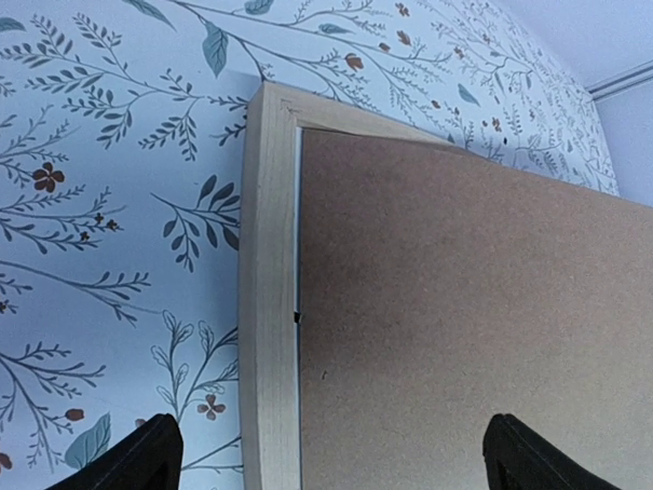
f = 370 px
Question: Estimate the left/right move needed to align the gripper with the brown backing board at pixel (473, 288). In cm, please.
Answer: 7.6 centimetres right.

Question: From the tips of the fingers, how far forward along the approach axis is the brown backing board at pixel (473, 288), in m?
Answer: ~0.101 metres.

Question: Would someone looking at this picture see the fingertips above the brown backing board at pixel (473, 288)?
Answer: No.

